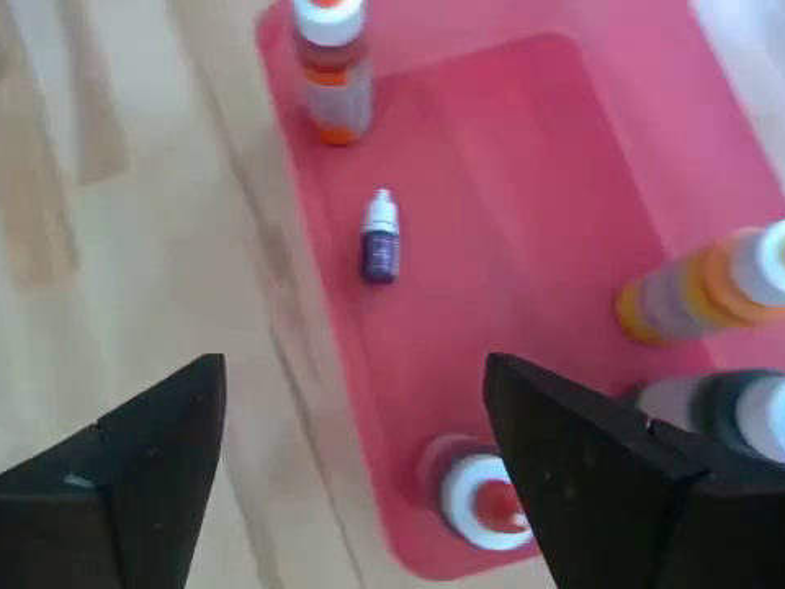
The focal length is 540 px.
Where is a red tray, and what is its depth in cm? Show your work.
Position in the image: (558, 148)
Opposite edges: (327, 300), (775, 184)
Size in the image = sqrt((775 - 327)^2 + (300 - 184)^2) = 463 px
Real size ≈ 23.9 cm
Distance from the camera = focal length * real size / size in the image = 540 * 23.9 / 463 = 27.9 cm
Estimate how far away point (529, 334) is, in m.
0.267
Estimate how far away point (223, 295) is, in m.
0.286
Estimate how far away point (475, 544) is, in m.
0.164
